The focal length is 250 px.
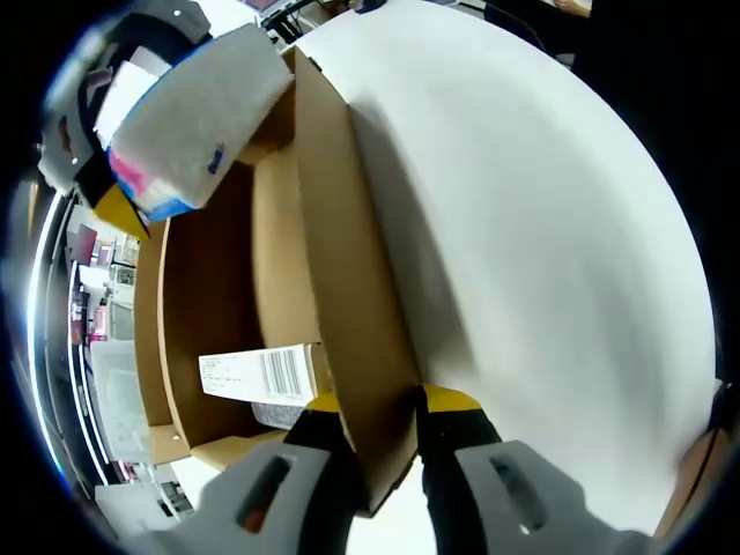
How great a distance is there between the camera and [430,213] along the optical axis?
15.5cm

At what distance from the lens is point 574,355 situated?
10.7cm

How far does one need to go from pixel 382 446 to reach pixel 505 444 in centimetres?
4.5

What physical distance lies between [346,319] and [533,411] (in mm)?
123

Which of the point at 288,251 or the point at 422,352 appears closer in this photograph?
the point at 422,352

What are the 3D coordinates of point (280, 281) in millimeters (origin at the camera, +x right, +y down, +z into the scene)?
(-86, 1, 187)

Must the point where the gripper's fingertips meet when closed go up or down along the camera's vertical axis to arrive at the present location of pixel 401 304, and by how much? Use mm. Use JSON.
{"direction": "up", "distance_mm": 35}

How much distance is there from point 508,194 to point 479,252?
0.044 meters

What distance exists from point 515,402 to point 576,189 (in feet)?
0.465

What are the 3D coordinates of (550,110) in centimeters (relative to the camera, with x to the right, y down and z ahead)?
(13.3, -13.7, 12.5)

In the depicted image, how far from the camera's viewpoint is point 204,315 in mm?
159

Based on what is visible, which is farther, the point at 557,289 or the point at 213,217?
the point at 213,217

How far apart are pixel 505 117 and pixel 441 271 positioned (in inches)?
5.28

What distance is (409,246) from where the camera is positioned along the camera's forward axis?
15.7cm

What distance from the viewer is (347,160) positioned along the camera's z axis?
0.503 feet

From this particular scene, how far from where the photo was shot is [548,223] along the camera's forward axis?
0.123m

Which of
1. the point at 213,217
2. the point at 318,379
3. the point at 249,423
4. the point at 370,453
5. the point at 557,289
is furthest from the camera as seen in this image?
the point at 213,217

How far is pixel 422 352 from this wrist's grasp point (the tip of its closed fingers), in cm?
3.3

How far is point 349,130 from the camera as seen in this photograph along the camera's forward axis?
182mm

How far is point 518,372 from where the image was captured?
11.9 cm

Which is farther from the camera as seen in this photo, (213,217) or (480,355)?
(213,217)

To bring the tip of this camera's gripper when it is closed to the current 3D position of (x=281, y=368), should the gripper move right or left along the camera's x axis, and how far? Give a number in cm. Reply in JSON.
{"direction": "left", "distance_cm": 4.6}

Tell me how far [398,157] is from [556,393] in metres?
0.196

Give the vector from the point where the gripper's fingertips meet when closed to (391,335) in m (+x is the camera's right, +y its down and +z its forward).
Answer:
(0.006, -0.022, -0.001)

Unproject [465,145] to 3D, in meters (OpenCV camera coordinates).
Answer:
(0.058, -0.098, 0.151)

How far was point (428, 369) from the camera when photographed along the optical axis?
14.1 cm

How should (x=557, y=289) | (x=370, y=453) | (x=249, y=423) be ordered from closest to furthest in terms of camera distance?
(x=370, y=453) → (x=557, y=289) → (x=249, y=423)
